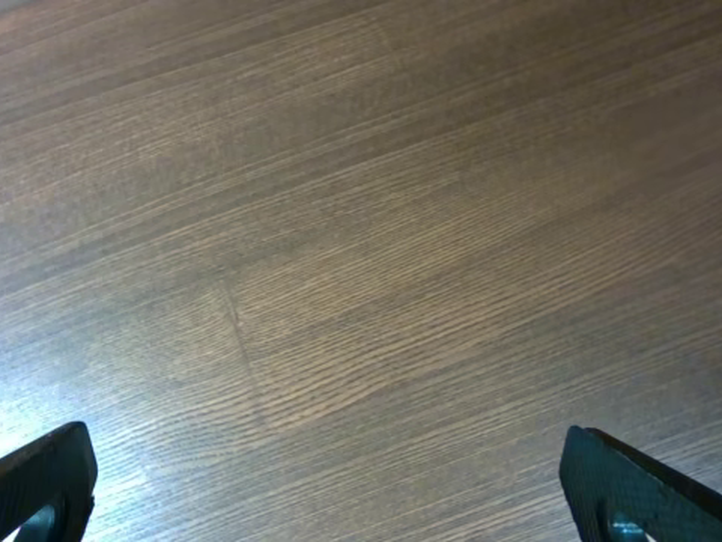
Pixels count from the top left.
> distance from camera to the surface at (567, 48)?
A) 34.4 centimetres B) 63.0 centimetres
A) 34.4 centimetres
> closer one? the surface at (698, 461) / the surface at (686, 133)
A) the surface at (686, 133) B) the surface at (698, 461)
B) the surface at (698, 461)
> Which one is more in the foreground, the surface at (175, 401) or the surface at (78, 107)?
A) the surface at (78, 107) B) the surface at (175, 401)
B) the surface at (175, 401)
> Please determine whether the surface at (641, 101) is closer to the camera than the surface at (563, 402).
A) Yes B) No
B) No
